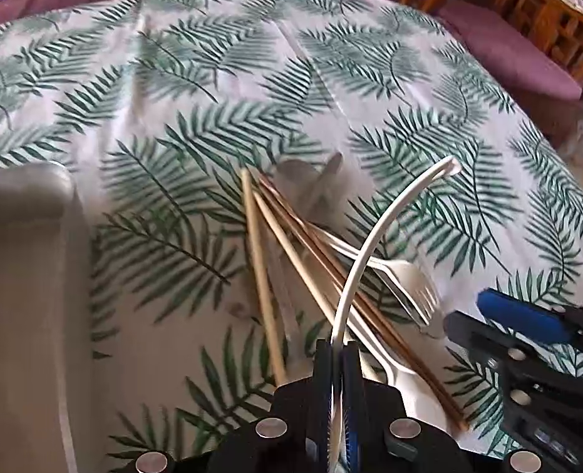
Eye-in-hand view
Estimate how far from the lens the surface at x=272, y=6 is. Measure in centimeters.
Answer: around 49.3 cm
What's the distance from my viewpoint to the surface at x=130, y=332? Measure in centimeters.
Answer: around 20.7 cm
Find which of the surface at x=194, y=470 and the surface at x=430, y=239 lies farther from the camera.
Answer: the surface at x=430, y=239
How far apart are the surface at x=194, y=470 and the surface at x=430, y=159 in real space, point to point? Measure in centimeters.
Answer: around 33.3 cm
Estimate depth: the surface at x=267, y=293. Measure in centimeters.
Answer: around 23.6 cm
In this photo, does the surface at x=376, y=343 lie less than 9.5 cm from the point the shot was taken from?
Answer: no
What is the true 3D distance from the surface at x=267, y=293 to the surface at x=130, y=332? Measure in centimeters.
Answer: around 8.8 cm
